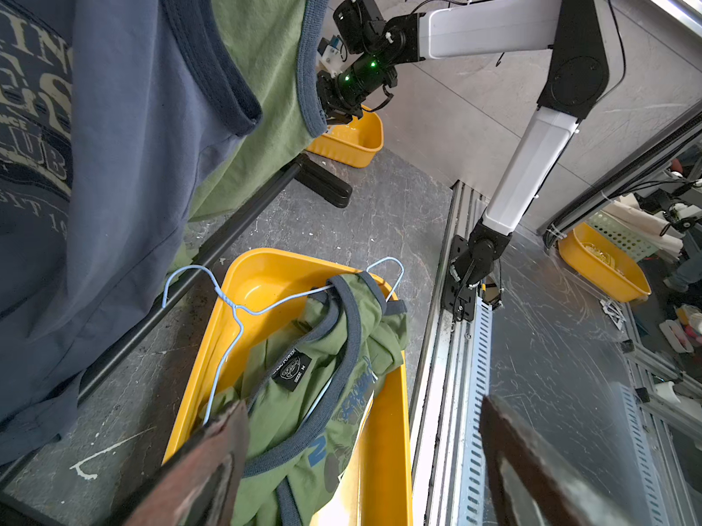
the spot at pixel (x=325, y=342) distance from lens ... 33.7 centimetres
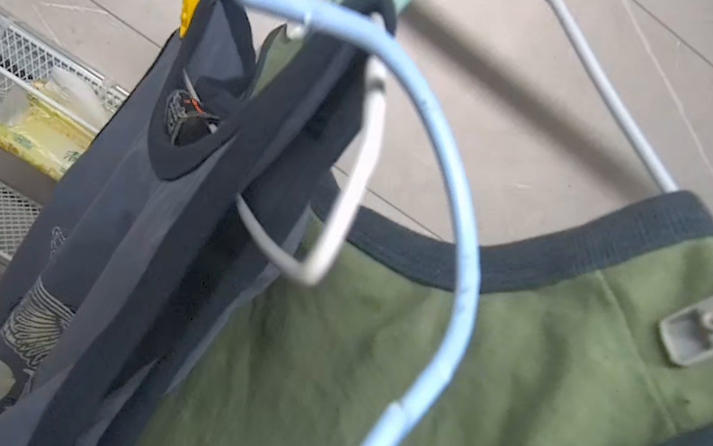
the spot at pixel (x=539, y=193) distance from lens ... 62.0 centimetres
